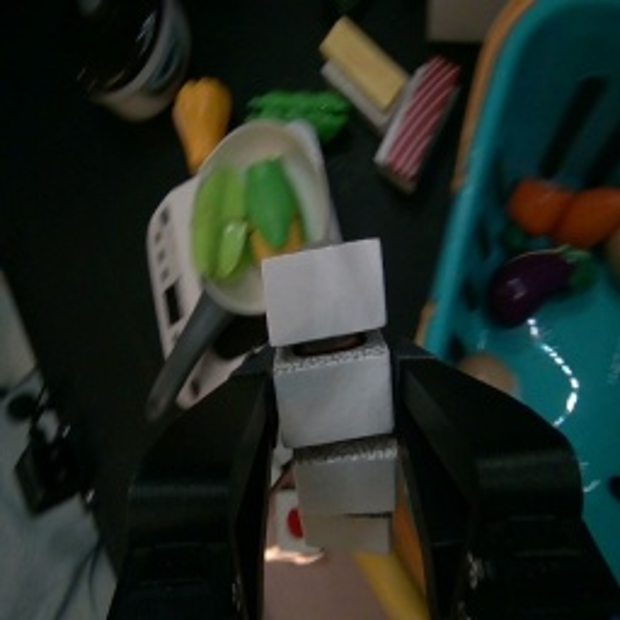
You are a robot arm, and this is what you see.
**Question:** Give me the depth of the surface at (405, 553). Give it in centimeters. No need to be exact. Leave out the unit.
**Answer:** 28

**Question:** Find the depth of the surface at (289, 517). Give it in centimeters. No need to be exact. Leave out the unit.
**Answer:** 33

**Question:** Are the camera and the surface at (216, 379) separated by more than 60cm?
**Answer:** no

